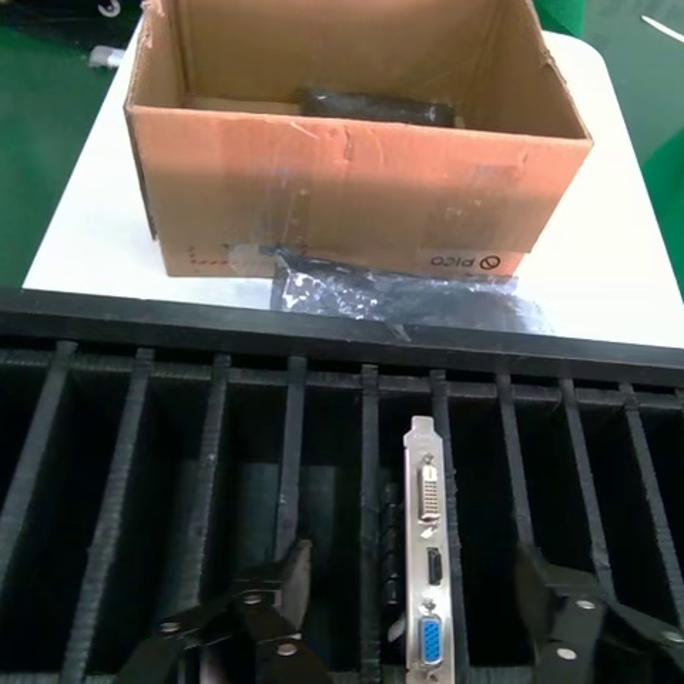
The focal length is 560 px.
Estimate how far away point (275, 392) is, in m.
0.284
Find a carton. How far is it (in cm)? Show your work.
Location: (245, 177)
Edge pixels: (131, 138), (587, 138)
Size in pixels = 587 - 131 = 456 px
Actual size ≈ 30.8 cm
Distance = focal length · actual size / size in pixels = 560 · 30.8 / 456 = 37.8 cm
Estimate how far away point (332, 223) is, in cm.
43.5
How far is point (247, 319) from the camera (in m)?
0.268
